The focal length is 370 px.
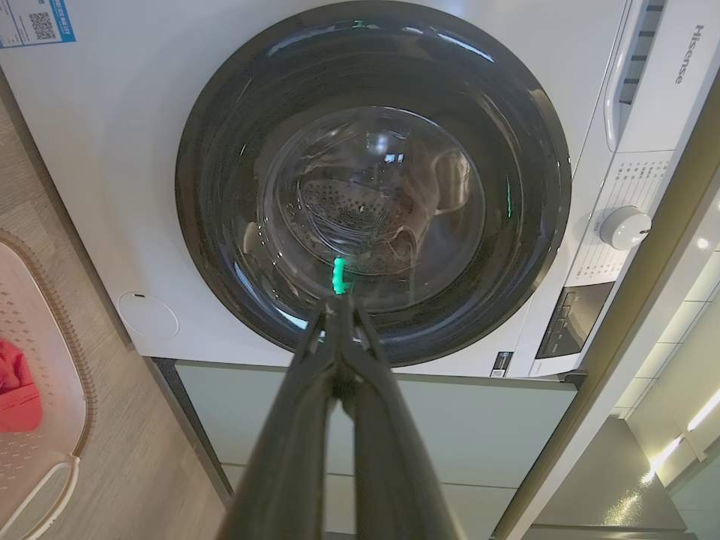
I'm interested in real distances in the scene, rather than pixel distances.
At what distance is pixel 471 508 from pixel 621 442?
786 mm

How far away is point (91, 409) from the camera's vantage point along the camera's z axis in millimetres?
439

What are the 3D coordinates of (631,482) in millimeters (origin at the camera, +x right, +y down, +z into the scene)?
(930, 731, 1265)

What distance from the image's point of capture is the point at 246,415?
2.670 feet

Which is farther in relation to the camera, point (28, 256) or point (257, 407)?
point (257, 407)

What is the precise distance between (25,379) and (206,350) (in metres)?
0.29

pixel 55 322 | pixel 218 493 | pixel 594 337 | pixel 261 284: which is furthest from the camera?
pixel 218 493

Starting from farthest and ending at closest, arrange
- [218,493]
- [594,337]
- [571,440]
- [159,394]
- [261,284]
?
[218,493]
[159,394]
[571,440]
[594,337]
[261,284]

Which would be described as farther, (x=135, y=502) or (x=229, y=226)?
(x=135, y=502)

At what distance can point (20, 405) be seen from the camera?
395mm

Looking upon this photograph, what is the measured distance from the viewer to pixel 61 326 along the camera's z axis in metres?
0.39

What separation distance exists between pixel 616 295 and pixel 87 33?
761 millimetres

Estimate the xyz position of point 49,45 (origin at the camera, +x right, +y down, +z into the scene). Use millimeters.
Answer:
(-355, -258, 385)

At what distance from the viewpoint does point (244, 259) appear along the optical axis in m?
0.50

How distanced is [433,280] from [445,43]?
30.1 cm

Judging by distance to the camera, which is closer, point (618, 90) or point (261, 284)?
point (618, 90)

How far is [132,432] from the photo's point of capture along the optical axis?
73.9cm

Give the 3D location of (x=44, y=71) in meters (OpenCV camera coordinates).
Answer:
(-0.376, -0.237, 0.403)

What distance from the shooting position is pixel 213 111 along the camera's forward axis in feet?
1.27

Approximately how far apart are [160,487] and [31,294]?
0.69 metres

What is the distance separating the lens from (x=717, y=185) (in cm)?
38.7

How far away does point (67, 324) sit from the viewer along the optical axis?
15.43 inches

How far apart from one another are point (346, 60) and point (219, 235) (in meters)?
0.27
